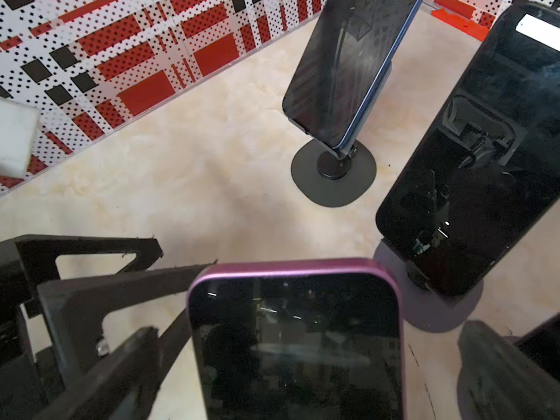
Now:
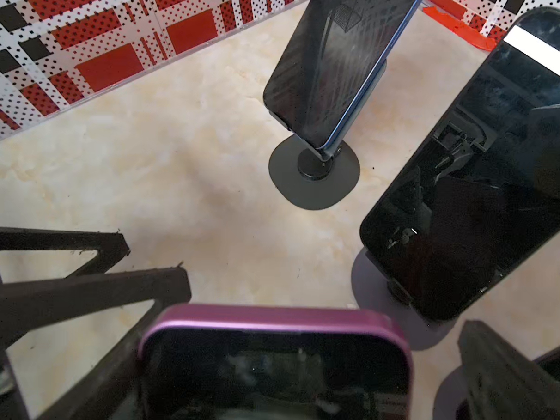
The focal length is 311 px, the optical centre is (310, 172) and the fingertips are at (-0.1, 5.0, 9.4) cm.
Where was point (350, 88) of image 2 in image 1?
[362, 90]
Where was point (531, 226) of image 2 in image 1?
[532, 198]
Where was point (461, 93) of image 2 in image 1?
[457, 85]
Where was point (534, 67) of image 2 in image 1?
[519, 55]
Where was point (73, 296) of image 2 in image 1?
[143, 285]
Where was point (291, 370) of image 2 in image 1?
[304, 308]
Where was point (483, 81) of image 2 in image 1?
[476, 72]
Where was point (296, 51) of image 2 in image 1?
[313, 64]
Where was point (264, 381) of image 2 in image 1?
[284, 318]
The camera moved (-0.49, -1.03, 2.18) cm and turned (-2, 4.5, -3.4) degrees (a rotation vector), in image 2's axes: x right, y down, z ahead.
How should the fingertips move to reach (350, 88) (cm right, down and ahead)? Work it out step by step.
Match in image 1: (362, 90)
Lens distortion: small
With the camera's turn undone = (362, 90) rotated by (2, -4.5, 3.4) degrees = (343, 82)
Parallax in x = 343 - 350 = -7 px, too small to triangulate
Estimated depth ≈ 21.4 cm
Right of the camera ≈ 2.7 cm
Down from the camera ≈ -5.5 cm
From the fingertips = (right, down, depth) - fingertips = (2.7, -5.5, 21.4) - (-0.1, 5.0, 9.4) = (2.8, -10.5, 12.0) cm
If I closed now, would that point be between the fingertips? no
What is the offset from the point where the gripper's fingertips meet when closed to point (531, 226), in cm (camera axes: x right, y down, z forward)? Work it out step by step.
Match in image 1: (532, 198)
Lens distortion: small
With the camera's turn undone = (532, 198) rotated by (2, -4.5, 3.4) degrees = (495, 198)
Parallax in x = 495 - 531 = -36 px
Pixels from centre = 495 - 310 = 185 px
Depth = (focal length · move right - pixels from centre · move ahead) / parallax = (311 · (-0.49) - 185 · 2.18) / (-36) = (-152.39 - 403.3) / (-36) = -555.69 / (-36) = 15.4 cm
Right of the camera ≈ 11.0 cm
Down from the camera ≈ 2.5 cm
From the fingertips = (right, down, depth) - fingertips = (11.0, 2.5, 15.4) - (-0.1, 5.0, 9.4) = (11.1, -2.5, 6.0) cm
If I closed now, would that point be between the fingertips? no
